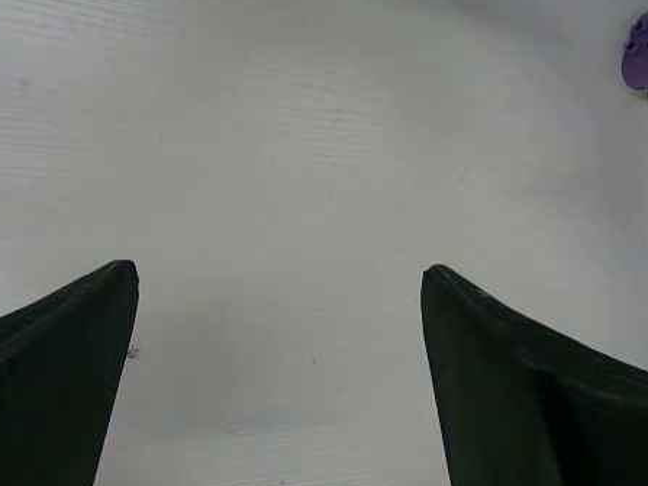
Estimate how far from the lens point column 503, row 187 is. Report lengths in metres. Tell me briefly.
0.418 meters or so.
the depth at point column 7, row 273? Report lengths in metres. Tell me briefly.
0.304 meters from the camera.
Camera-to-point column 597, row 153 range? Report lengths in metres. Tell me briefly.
I'd say 0.446 meters.
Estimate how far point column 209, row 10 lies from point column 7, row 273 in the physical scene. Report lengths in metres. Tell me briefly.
Close to 0.186 meters.
